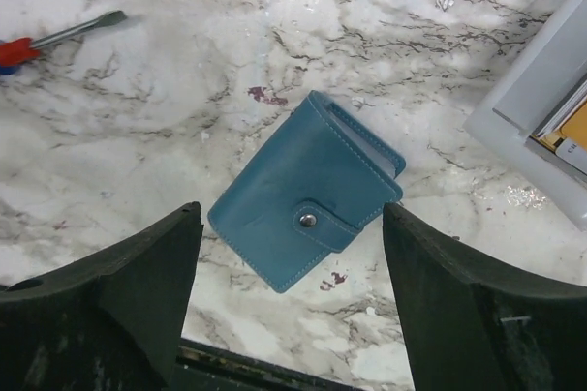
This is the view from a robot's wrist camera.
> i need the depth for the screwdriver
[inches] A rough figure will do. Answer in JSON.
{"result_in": 9}
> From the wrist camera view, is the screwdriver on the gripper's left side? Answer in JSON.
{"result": true}
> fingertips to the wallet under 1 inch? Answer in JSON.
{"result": false}
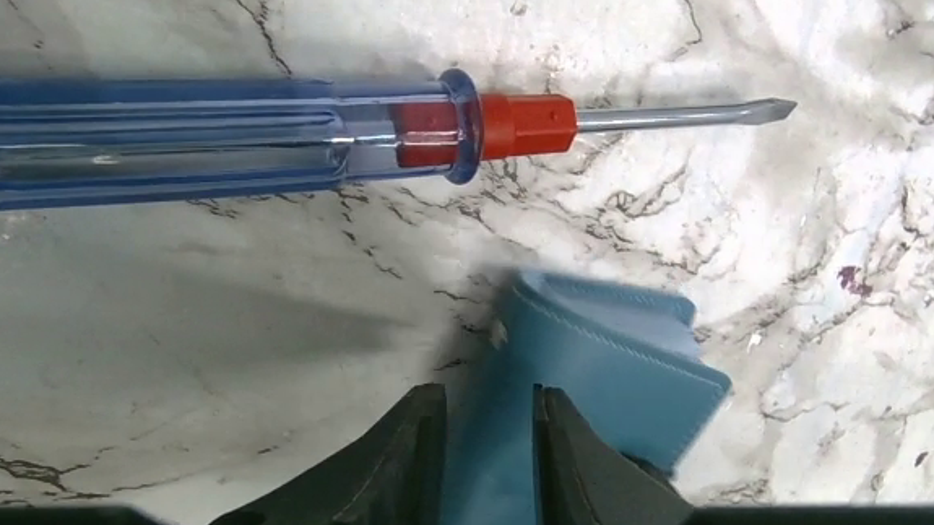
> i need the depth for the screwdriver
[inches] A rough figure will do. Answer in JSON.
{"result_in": 4}
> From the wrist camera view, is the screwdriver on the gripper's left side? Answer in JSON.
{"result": true}
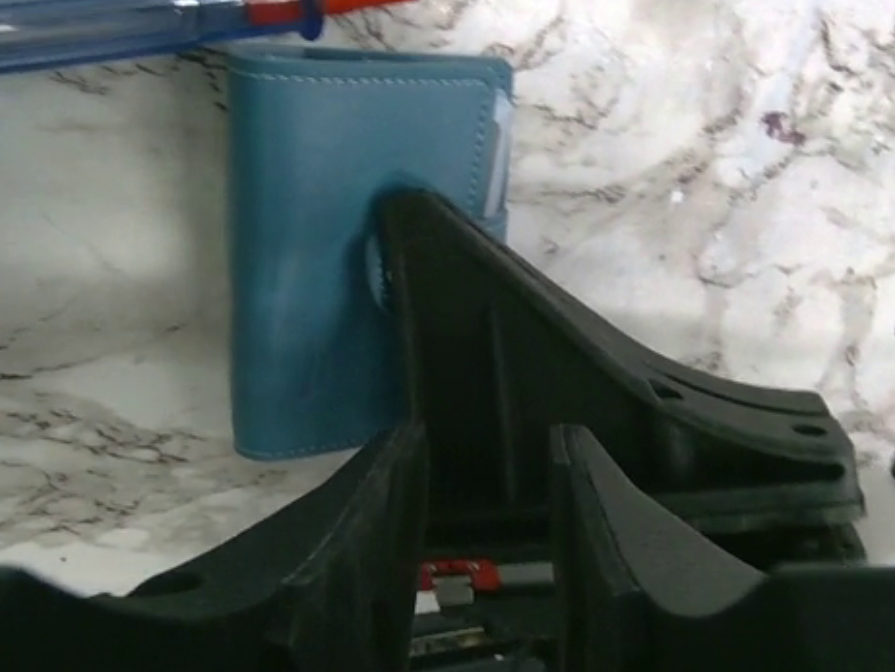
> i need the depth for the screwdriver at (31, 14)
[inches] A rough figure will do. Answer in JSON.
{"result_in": 6}
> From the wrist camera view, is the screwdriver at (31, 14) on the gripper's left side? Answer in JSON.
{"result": true}
